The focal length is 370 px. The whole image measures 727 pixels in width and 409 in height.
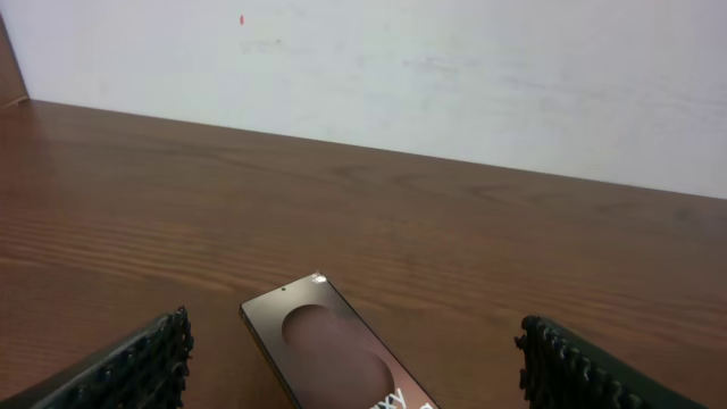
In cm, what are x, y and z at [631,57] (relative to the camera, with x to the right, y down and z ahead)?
(38.7, -21.6, 53.5)

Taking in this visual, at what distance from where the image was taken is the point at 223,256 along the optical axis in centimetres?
34.6

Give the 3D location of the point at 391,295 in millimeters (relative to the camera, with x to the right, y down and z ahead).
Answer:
(22, 82, 335)

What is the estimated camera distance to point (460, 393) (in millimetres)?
263

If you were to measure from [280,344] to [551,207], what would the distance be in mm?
432

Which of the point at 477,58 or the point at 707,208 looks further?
the point at 707,208

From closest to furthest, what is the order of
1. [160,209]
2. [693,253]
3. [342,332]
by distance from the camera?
[342,332] → [160,209] → [693,253]

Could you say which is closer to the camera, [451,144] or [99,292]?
[99,292]

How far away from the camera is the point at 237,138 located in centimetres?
57.0

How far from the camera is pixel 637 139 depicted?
0.599 m

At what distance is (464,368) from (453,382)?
0.016 metres

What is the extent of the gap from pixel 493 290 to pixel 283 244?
21.4 centimetres

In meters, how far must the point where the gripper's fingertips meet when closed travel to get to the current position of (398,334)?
0.219

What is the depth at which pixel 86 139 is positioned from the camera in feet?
1.645

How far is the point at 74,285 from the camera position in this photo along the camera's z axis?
11.53 inches

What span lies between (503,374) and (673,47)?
1.804ft

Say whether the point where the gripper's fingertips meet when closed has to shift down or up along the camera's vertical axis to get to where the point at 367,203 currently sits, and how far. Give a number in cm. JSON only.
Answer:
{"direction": "up", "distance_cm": 3.5}

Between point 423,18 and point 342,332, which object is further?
point 423,18

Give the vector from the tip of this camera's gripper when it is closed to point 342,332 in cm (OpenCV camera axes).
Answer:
(-1.8, 6.4, 18.9)

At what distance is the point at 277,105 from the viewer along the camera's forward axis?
58.0cm

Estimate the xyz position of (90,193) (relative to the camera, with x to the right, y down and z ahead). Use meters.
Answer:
(-0.302, -0.012, 0.399)

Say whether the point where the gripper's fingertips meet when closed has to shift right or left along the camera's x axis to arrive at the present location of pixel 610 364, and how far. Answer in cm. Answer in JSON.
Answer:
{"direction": "right", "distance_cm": 4.6}

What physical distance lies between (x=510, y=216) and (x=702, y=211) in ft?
1.204

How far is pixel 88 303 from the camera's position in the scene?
280mm

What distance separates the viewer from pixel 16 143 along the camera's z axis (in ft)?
1.522

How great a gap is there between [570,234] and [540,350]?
445mm

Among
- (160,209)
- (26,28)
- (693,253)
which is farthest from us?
(26,28)
